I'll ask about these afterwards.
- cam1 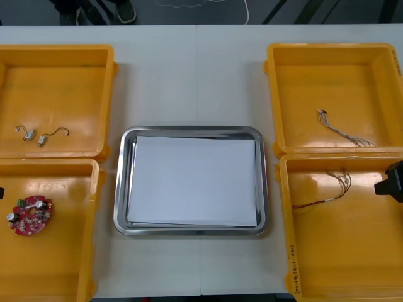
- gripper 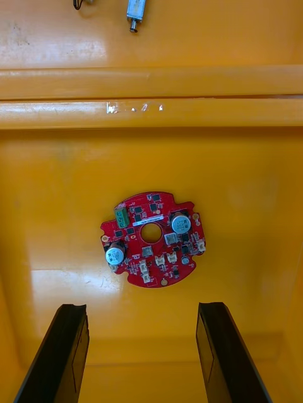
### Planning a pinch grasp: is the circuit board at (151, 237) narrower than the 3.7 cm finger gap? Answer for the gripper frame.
No.

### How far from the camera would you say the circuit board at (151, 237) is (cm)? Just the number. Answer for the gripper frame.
22.7

